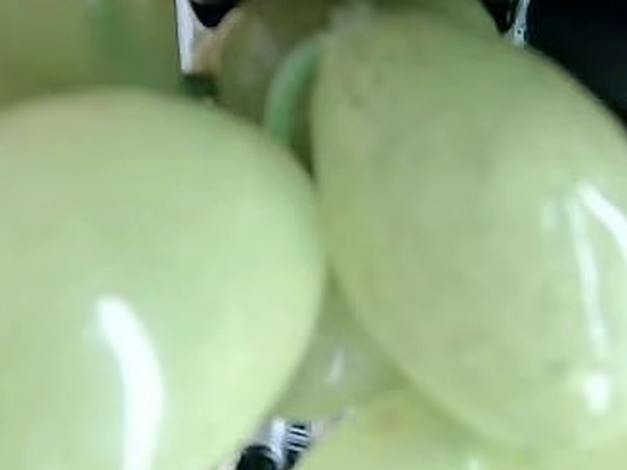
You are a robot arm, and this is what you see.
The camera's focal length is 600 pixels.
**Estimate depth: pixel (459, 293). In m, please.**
0.053 m

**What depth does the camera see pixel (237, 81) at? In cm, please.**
7.1 cm

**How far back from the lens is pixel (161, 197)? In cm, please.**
5.6 cm

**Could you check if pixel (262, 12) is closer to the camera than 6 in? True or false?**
true

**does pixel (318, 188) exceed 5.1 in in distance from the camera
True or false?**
false

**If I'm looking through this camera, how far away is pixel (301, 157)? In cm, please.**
6.4 cm

